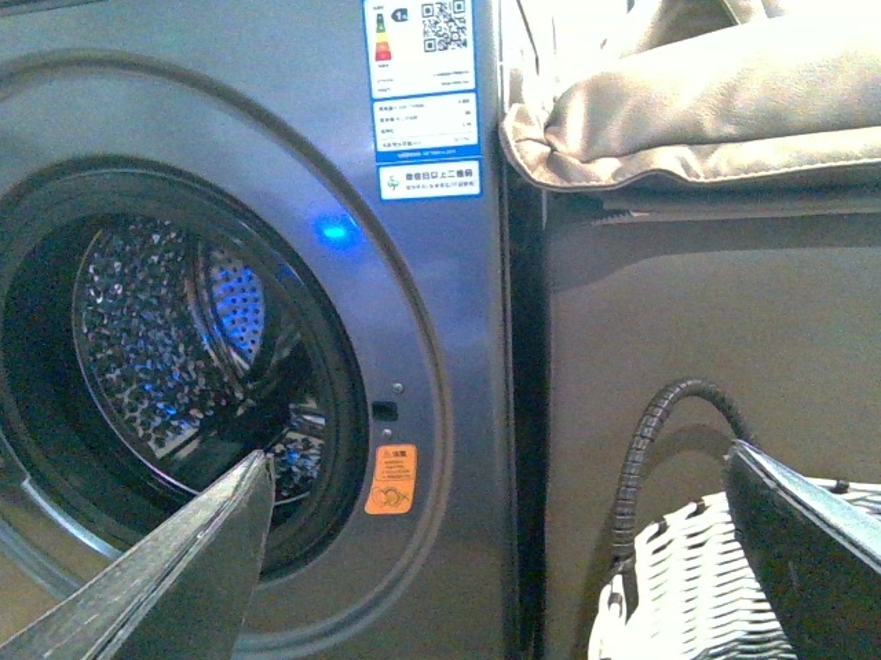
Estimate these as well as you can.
Q: To back off from the orange sticker, should the gripper slide right or left?
A: right
Q: Would you say the gripper sits to the left of the white wicker basket located at (688, 578)?
A: Yes
Q: what vertical direction in the picture gets the gripper away from the white wicker basket located at (688, 578), down or up?
A: up
Q: Does pushing the gripper 20 cm ahead make its fingertips undershoot the white wicker basket located at (688, 578)?
A: No
